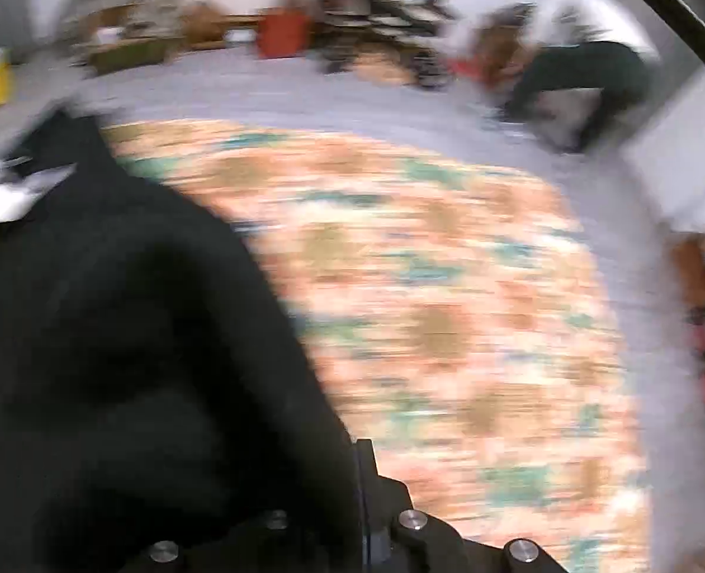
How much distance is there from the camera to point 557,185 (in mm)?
1587

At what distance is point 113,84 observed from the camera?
1.23 metres

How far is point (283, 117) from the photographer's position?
1323mm

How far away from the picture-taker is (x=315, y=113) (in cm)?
137.7

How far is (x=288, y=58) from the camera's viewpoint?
1.57 m
